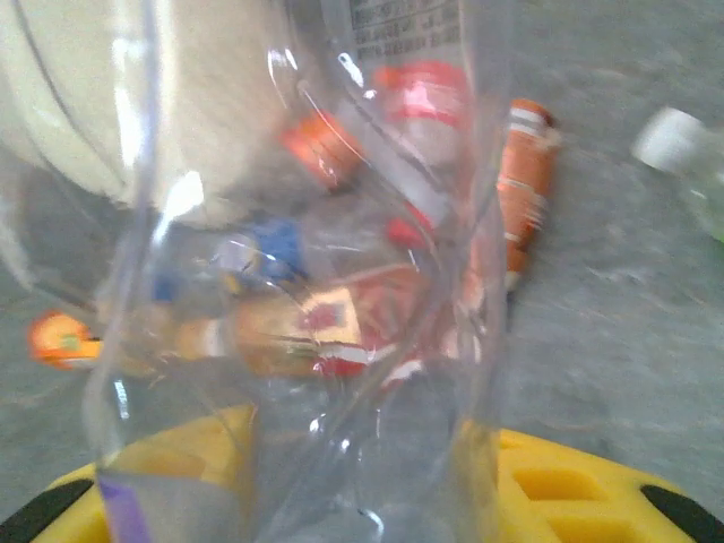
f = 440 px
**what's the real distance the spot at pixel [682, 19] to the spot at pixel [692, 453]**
about 28.4 cm

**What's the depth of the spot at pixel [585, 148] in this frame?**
about 30.7 cm

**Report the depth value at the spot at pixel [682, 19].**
about 30.5 cm

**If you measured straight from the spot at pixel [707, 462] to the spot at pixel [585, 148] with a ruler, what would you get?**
about 20.3 cm

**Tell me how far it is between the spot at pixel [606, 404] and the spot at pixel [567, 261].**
about 9.1 cm

